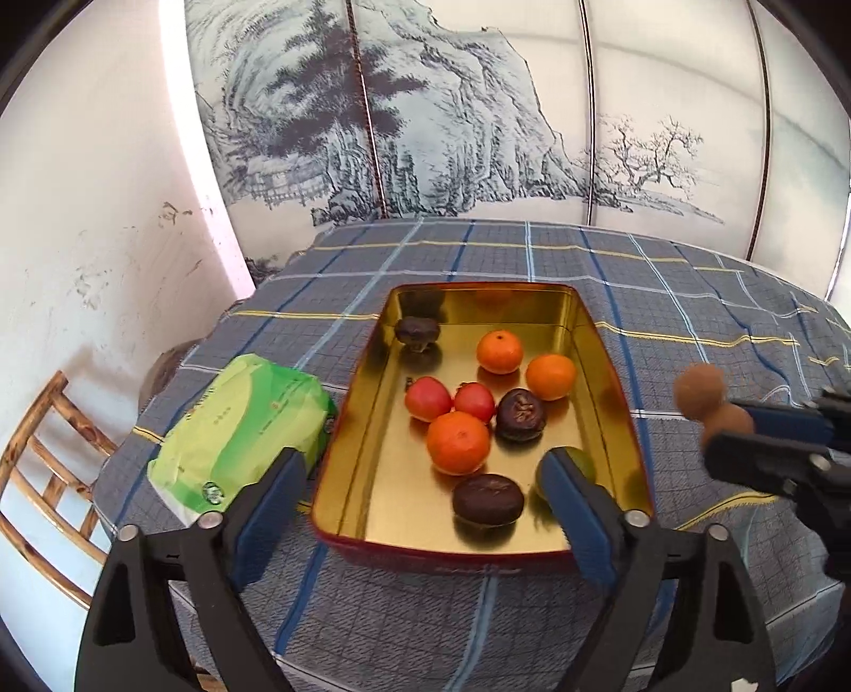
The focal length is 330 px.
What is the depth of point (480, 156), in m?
0.61
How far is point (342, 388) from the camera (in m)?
0.28
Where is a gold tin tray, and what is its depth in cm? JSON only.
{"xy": [382, 501], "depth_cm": 20.0}
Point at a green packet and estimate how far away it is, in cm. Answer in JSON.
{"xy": [258, 407], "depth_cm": 19.7}
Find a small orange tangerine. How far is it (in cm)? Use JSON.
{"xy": [551, 376], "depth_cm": 22.9}
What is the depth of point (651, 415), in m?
0.22
